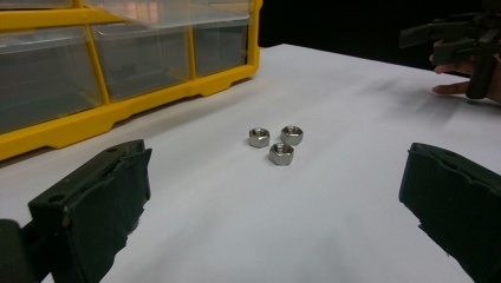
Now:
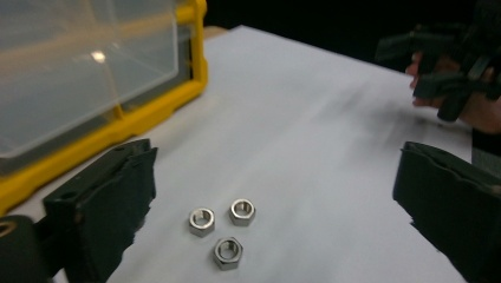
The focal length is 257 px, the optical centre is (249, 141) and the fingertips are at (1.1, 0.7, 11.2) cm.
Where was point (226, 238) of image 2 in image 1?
[280, 142]
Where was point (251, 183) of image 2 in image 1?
[298, 123]
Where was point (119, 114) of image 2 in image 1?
[193, 75]
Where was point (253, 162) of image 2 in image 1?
[299, 112]
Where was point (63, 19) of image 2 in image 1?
out of view
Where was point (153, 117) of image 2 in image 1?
[216, 84]
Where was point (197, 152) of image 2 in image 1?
[252, 107]
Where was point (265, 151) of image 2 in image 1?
[308, 108]
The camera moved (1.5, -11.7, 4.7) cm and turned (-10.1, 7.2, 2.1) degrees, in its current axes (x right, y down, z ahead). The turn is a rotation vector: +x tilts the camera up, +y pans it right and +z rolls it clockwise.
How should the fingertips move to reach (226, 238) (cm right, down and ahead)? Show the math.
Same point in image 1: (280, 142)
Lens distortion: small
Without the rotation = (280, 142) rotated by (10.1, -7.2, -2.1) degrees = (247, 96)
Disparity in y = 96 - 238 = -142 px
Pixels from centre = 96 - 141 = -45 px
Depth = (focal length * move down - pixels from centre * move ahead) / disparity = (257 * (-11.7) - (-45) * 4.7) / (-142) = (-3006.9 - (-211.5)) / (-142) = -2795.4 / (-142) = 19.7 cm
Right of the camera = (x - centre x) * depth / focal length = (226 - 249) * 19.7 / 257 = -1.8 cm
Down from the camera = (y - centre y) * depth / focal length = (238 - 141) * 19.7 / 257 = 7.4 cm
From the fingertips = (right, down, depth) - fingertips = (-1.8, 7.4, 19.7) - (1.1, 0.7, 11.2) = (-2.9, 6.7, 8.5) cm
Would closing now pinch that exact spot? no
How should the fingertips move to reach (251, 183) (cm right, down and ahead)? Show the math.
Same point in image 1: (298, 123)
Lens distortion: small
Without the rotation = (298, 123) rotated by (10.1, -7.2, -2.1) degrees = (264, 76)
Disparity in y = 76 - 183 = -107 px
Pixels from centre = 76 - 141 = -65 px
Depth = (focal length * move down - pixels from centre * move ahead) / disparity = (257 * (-11.7) - (-65) * 4.7) / (-107) = (-3006.9 - (-305.5)) / (-107) = -2701.4 / (-107) = 25.2 cm
Right of the camera = (x - centre x) * depth / focal length = (251 - 249) * 25.2 / 257 = 0.2 cm
Down from the camera = (y - centre y) * depth / focal length = (183 - 141) * 25.2 / 257 = 4.1 cm
From the fingertips = (right, down, depth) - fingertips = (0.2, 4.1, 25.2) - (1.1, 0.7, 11.2) = (-0.9, 3.4, 14.0) cm
Would closing now pinch that exact spot? no
